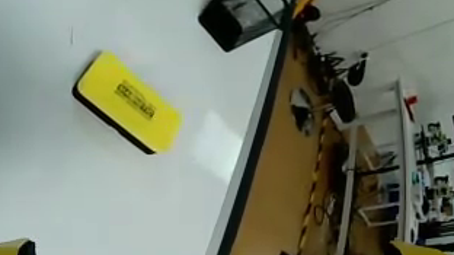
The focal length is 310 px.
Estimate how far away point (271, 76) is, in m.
0.53
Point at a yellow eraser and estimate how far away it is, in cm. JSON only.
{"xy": [109, 89], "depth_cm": 27.9}
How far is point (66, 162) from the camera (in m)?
0.25
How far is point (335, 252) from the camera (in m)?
2.19
